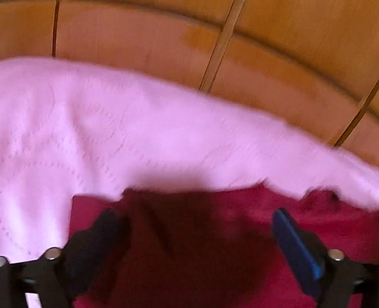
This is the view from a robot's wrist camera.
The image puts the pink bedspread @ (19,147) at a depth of eighteen centimetres.
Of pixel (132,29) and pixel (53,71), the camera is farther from pixel (132,29).
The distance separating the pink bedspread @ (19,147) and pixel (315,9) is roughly fifty-three centimetres.
